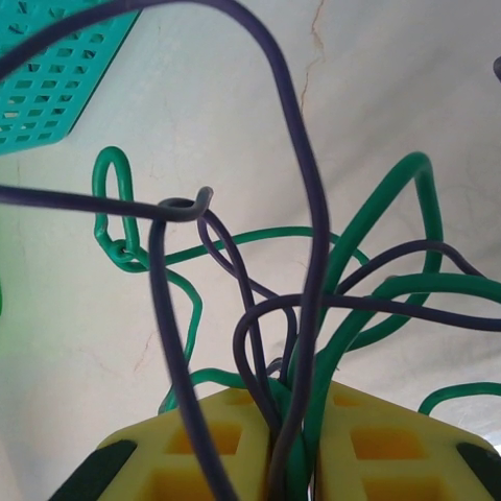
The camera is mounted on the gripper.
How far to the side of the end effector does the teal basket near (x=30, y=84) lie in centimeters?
left 13.0 cm
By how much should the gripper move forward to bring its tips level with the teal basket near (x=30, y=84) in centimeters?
14.5 cm
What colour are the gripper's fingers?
The gripper's fingers are mostly yellow.
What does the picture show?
A yellow gripper is over a pale surface among tangled green and dark purple cables, with part of a teal basket in the top left corner.
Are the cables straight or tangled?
The cables are tangled and looped over each other.
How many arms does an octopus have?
An octopus has eight arms.
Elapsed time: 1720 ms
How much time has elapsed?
1720 ms
